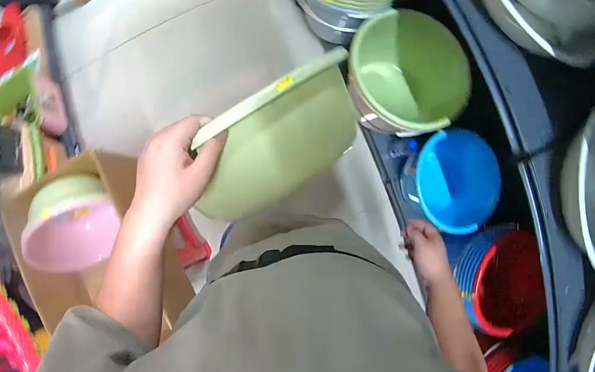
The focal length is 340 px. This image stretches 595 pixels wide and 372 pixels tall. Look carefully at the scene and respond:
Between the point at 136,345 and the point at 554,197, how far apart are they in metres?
0.742

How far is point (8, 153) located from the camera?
1.014 metres

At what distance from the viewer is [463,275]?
0.985 m

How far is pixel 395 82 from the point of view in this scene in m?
1.265

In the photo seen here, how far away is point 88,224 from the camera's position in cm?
88.6

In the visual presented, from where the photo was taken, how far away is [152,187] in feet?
1.051

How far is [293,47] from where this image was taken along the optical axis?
56.84 inches

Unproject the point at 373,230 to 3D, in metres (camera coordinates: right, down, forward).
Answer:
(0.326, 0.188, 1.443)

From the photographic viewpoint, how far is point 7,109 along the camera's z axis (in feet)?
3.988

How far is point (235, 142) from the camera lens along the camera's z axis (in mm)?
382

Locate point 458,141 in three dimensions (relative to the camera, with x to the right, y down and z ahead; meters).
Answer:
(0.612, -0.168, 1.189)

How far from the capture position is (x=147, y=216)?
1.041 ft

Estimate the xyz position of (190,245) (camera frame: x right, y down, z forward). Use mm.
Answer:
(-449, 254, 1384)
